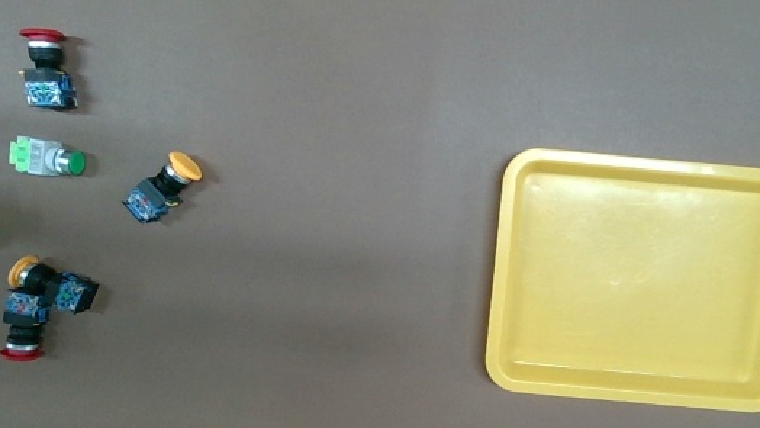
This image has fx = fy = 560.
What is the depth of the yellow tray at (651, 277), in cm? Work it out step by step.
Physical size ≈ 26.2 cm
Edges: (640, 401), (662, 161)
Size in pixels = √((662 − 640)² + (401 − 161)²) = 241 px
Distance from the camera = focal length × physical size / size in pixels = 560 × 26.2 / 241 = 60.9 cm
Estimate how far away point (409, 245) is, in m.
0.626
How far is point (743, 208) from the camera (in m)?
0.616
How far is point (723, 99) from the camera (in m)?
0.601
